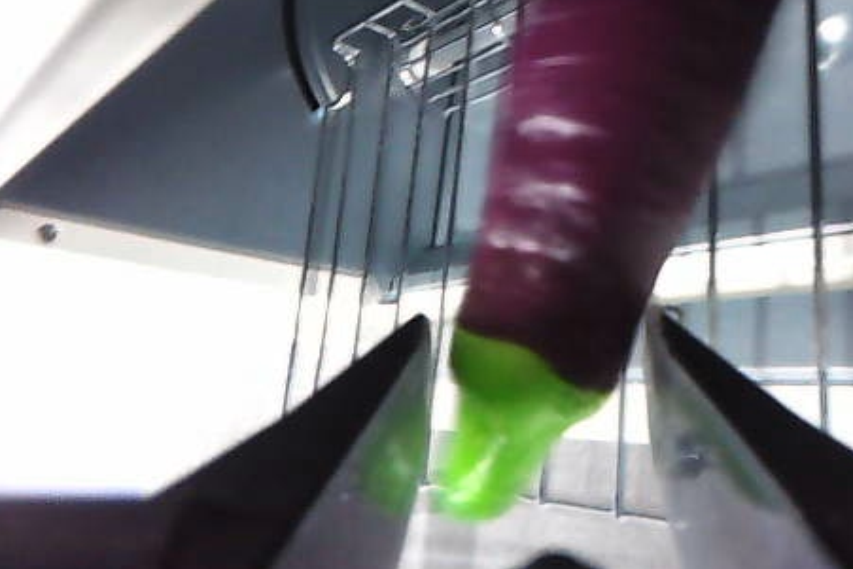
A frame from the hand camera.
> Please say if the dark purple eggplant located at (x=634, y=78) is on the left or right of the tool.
Right.
